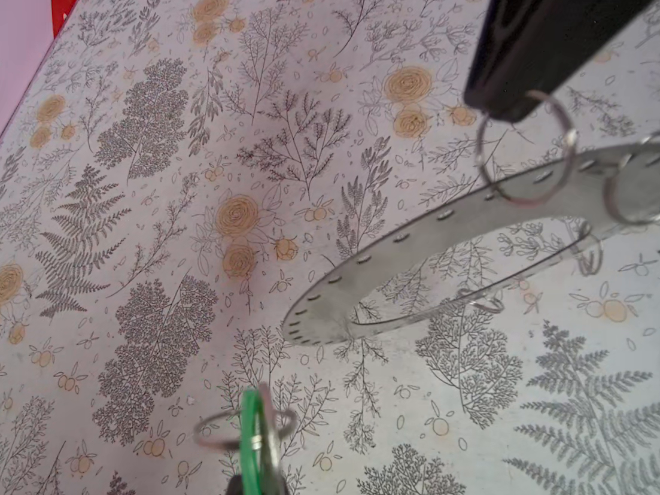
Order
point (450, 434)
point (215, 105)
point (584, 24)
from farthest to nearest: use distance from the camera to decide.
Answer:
point (215, 105) → point (450, 434) → point (584, 24)

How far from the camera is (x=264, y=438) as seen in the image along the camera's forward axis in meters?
0.083

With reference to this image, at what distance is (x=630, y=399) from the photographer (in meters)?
0.251

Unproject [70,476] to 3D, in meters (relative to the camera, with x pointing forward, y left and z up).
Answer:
(0.258, 0.189, -0.156)

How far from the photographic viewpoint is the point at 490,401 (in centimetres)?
25.6

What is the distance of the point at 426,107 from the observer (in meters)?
0.359

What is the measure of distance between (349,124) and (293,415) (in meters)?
0.231

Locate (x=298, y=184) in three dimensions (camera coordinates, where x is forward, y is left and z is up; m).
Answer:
(0.343, 0.030, 0.049)

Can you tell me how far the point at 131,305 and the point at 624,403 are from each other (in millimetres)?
333

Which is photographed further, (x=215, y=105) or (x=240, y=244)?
(x=215, y=105)

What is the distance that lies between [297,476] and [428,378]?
100mm

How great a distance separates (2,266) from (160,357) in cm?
21.0

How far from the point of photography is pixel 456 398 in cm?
25.9

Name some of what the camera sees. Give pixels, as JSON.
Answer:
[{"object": "small split ring", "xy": [221, 434]}, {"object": "thin grey keyring", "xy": [389, 255]}]

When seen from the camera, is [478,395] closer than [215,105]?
Yes

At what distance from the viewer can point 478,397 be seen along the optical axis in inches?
10.16

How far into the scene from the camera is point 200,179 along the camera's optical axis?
36.0cm

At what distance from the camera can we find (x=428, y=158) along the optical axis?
33.6 cm
